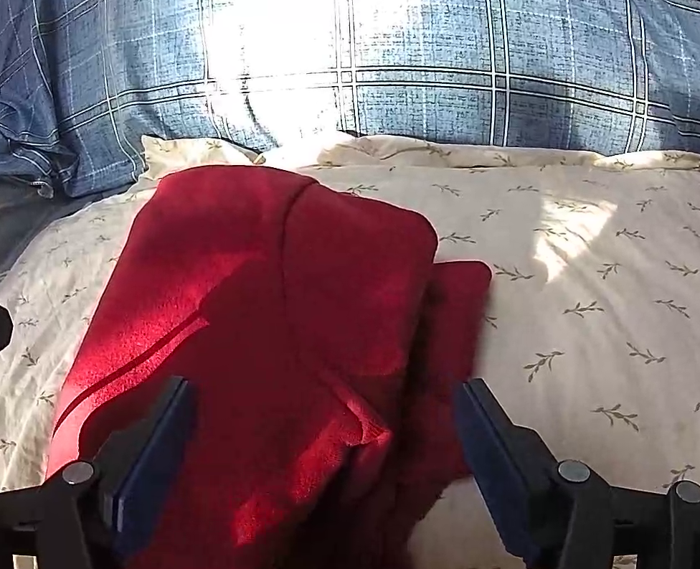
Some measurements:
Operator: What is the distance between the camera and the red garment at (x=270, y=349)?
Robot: 7.4 in
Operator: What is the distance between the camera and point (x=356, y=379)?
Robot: 6.8 in
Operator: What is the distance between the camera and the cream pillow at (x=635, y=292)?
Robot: 9.6 in
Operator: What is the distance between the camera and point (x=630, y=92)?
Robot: 13.7 in
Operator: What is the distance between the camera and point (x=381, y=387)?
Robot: 6.7 in
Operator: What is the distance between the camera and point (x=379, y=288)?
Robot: 7.9 in
